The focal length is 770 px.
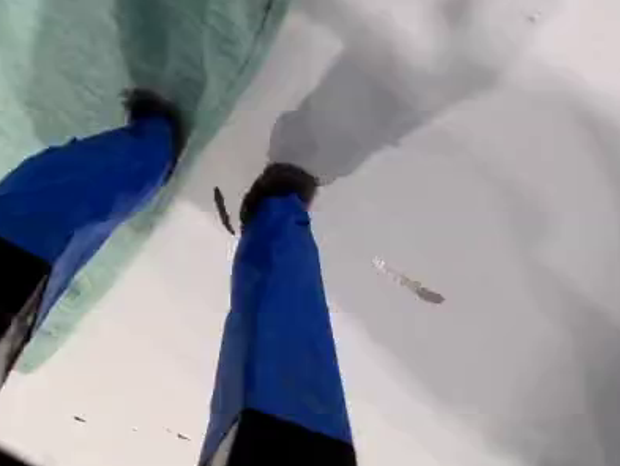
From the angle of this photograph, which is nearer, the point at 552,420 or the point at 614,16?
the point at 614,16

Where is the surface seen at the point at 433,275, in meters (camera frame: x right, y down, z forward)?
(0.026, 0.009, 0.169)

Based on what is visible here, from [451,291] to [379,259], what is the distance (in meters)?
0.017

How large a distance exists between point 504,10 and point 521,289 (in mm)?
58

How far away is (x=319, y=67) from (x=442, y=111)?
0.081ft

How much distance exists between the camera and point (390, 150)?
0.508 ft

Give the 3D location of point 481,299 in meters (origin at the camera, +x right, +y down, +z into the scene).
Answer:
(0.036, 0.014, 0.169)

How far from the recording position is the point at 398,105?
0.490ft

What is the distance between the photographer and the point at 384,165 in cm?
15.7

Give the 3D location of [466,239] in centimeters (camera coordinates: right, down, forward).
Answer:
(3.2, 0.1, 16.1)

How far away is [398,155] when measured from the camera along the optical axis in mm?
155

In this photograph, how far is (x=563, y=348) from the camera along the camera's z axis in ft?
0.558

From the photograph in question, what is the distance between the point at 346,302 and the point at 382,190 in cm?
3.2

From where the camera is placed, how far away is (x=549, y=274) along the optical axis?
0.161 m

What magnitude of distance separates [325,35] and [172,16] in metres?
0.031

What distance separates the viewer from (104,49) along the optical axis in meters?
0.161

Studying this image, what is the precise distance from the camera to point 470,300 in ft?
0.557

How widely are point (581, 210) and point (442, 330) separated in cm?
4.2

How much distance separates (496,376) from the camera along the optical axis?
0.180 metres
